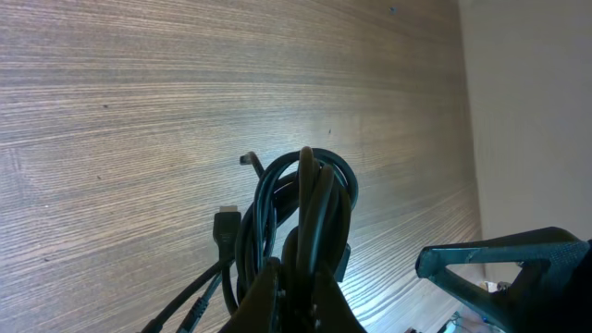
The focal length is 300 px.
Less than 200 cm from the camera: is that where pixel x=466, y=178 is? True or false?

true

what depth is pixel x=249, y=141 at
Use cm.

38.0 cm

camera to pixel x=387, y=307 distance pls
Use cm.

55.2 cm

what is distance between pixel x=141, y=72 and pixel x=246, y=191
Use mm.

174 mm

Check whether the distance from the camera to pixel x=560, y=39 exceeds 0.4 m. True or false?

true

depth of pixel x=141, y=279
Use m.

0.297 m

